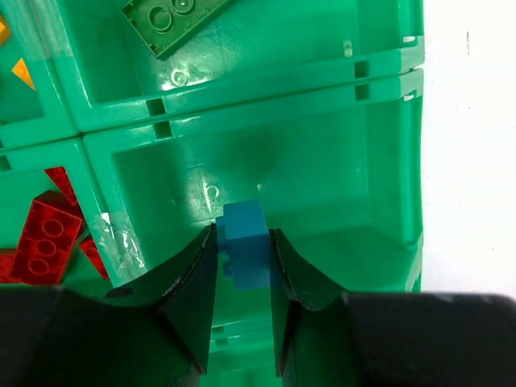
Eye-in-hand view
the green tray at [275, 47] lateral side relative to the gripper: Right
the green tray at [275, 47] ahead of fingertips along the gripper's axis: 0.117 meters
